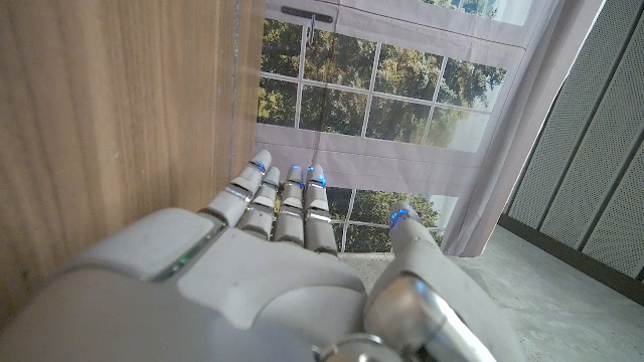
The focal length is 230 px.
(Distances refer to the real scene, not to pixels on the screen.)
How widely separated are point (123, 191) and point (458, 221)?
93.2 cm

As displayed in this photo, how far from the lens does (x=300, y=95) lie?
0.611m

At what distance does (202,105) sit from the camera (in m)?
0.240

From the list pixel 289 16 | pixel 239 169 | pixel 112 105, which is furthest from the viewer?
pixel 289 16

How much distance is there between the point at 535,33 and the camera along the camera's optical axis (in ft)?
2.093

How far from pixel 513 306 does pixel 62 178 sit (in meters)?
1.032

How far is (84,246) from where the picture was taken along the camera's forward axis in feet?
0.375

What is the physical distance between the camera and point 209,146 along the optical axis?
0.278 metres

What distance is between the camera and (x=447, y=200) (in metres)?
0.794

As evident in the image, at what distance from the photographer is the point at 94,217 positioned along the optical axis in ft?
0.388

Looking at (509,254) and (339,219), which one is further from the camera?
(509,254)

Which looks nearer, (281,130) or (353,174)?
(281,130)

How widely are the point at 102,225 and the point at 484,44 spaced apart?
0.857 meters

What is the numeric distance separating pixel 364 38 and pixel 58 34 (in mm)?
622

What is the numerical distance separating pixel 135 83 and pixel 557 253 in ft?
5.635

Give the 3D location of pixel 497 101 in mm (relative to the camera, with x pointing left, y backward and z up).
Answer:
(-527, -691, 249)

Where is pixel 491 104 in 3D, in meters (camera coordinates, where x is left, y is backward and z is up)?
(-0.509, -0.692, 0.240)

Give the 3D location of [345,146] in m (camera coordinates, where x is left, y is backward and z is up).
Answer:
(-0.060, -0.674, 0.117)

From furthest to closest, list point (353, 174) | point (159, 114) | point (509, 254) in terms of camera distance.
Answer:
point (509, 254), point (353, 174), point (159, 114)

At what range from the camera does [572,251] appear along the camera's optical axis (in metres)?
1.118

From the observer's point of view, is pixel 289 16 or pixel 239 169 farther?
pixel 289 16

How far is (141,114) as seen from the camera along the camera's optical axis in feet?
0.475

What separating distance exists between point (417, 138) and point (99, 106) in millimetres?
716
